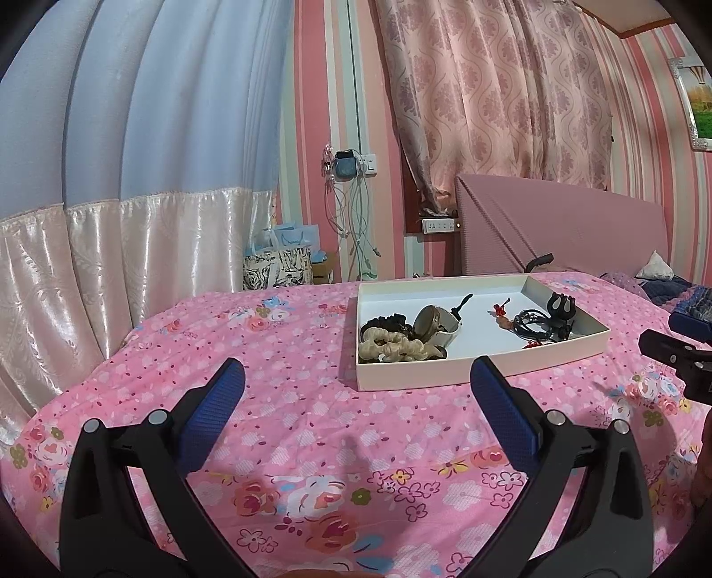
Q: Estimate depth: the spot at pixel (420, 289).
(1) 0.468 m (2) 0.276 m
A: (1)
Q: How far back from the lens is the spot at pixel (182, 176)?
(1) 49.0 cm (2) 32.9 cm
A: (1)
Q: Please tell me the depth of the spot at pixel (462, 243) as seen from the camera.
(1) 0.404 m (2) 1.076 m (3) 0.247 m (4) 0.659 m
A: (2)
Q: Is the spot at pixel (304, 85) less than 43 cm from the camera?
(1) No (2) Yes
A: (1)
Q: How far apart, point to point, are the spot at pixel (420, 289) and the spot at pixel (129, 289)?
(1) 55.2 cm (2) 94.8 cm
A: (1)
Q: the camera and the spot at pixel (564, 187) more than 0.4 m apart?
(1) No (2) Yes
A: (2)
